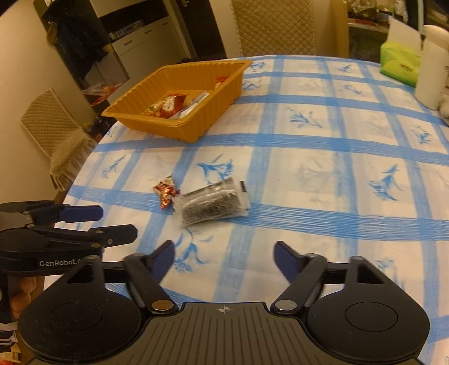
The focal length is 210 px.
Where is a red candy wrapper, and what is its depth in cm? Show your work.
Location: (165, 192)
Edge pixels: (158, 196), (176, 188)
Size in the image = √((176 - 158)² + (196 - 188)²) = 20 px
Real size ≈ 2.6 cm
Depth = focal length · real size / size in the image = 210 · 2.6 / 20 = 27.3 cm
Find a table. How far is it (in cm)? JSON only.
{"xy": [135, 161], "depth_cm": 34.6}
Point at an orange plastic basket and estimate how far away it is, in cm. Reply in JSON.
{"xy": [213, 112], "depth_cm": 31.7}
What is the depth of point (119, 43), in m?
1.58
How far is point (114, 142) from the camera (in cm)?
41.5
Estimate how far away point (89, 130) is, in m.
1.80
